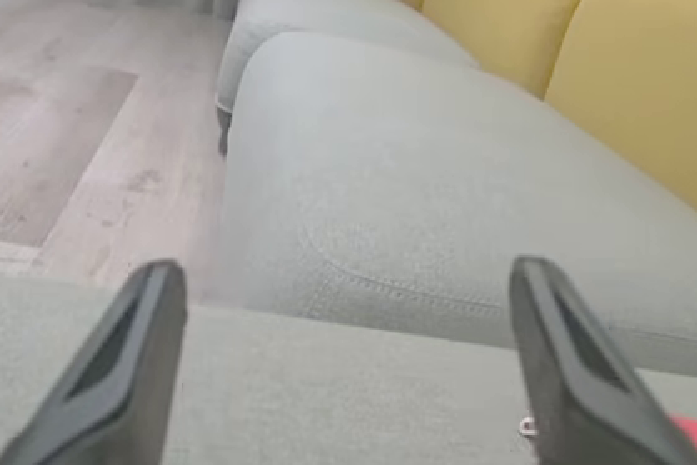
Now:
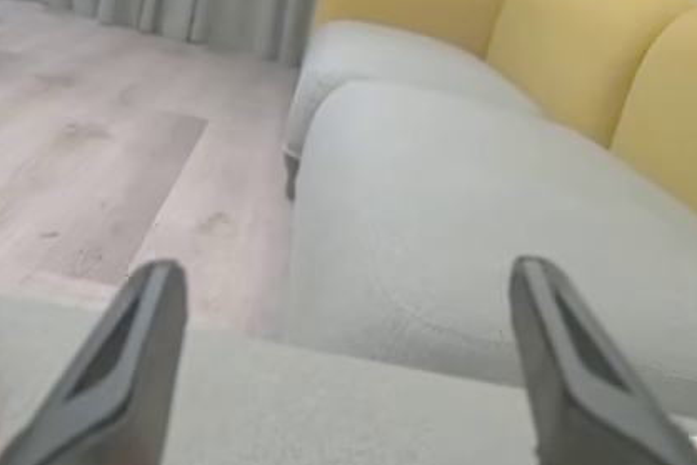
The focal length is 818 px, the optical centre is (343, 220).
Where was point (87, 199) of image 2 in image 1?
[9, 157]
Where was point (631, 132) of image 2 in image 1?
[563, 82]
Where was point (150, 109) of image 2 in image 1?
[77, 64]
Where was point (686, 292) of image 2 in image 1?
[616, 239]
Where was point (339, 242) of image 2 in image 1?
[266, 195]
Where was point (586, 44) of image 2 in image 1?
out of view
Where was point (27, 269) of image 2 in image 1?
out of view
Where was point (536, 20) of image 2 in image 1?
out of view
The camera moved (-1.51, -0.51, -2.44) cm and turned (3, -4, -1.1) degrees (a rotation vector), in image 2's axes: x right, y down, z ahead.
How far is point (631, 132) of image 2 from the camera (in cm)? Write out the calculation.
In image 1: (563, 82)
Lens distortion: small
Without the rotation = (563, 82) rotated by (-3, 4, 1.1) degrees = (626, 128)
Parallax in x = 626 - 631 = -5 px, too small to triangulate
Depth ≈ 162.2 cm
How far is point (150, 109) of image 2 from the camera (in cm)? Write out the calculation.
In image 1: (77, 64)
Lens distortion: small
Without the rotation = (77, 64) rotated by (-3, 4, 1.1) degrees = (143, 106)
Parallax in x = 143 - 150 = -7 px, too small to triangulate
Depth ≈ 236.0 cm
